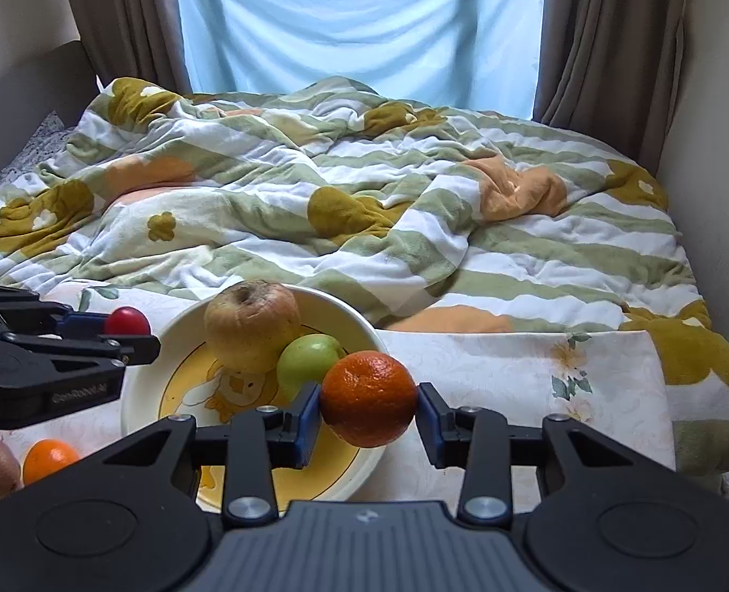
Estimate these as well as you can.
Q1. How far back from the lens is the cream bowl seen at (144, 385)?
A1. ~0.264 m

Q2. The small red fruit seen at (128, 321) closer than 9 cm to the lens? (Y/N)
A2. N

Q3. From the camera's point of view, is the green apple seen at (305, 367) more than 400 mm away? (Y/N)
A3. N

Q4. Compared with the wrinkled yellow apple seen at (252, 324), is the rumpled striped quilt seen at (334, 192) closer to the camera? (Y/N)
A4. N

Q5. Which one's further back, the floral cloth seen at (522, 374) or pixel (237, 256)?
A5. pixel (237, 256)

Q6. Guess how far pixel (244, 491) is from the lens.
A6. ~0.062 m

